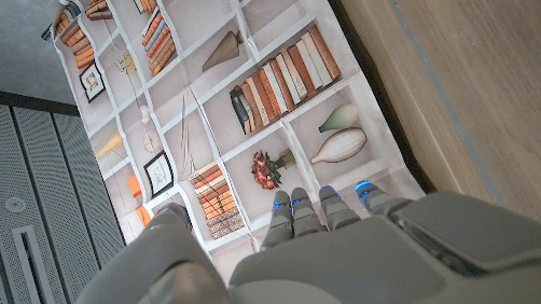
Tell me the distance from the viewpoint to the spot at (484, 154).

28.9 cm.

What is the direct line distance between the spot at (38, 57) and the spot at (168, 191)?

112.8 cm.

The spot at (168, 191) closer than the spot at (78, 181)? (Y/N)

Y.

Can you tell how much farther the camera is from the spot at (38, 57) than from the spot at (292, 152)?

54.9 cm.

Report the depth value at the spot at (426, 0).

27.1 cm.

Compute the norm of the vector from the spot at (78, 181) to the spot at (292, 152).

142.9 cm.

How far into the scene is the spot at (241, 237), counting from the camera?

62.2 cm.

